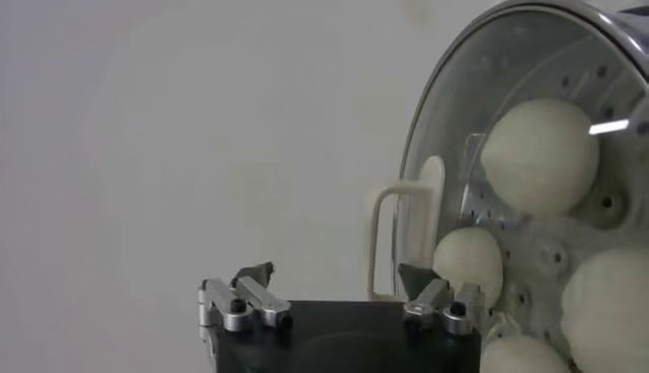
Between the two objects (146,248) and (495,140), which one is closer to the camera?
(495,140)

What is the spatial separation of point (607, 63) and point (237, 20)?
0.50 m

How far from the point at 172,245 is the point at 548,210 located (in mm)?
504

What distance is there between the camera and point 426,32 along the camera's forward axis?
55.3 centimetres

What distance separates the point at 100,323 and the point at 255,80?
45.7 centimetres

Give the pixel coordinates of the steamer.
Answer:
(446,132)

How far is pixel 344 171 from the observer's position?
0.55 m

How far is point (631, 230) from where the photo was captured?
0.19 m

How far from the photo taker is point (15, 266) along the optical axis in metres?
0.52

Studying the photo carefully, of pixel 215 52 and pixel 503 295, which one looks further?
pixel 215 52

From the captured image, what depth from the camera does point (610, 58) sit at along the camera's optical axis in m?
0.20

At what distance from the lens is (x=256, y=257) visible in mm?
536

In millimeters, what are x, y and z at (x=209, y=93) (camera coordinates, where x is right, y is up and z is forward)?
(-187, 151, 532)

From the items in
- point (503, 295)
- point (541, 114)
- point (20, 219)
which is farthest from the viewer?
point (20, 219)

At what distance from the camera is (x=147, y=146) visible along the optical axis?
528mm

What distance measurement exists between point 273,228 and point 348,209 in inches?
4.93

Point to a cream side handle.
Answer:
[372, 238]

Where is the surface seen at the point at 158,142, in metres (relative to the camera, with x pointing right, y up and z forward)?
(-0.267, 0.073, 0.529)

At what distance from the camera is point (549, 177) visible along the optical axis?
23.2cm
